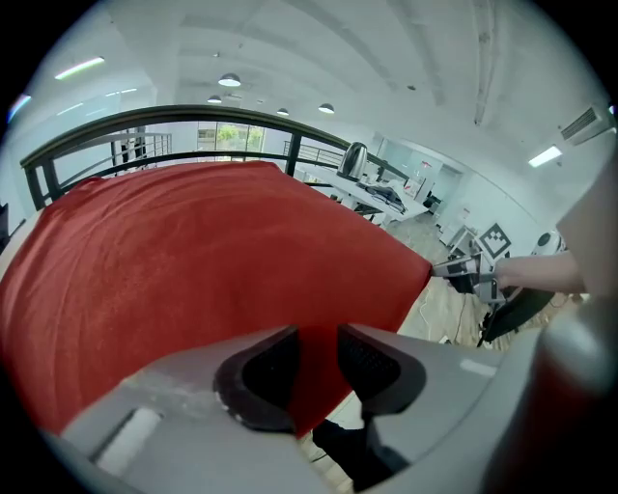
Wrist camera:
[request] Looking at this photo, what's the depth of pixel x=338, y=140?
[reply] 964 millimeters
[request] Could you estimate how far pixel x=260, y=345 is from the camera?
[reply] 67 millimeters
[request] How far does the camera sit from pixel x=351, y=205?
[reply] 720 millimeters
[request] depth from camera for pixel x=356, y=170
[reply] 741 millimeters
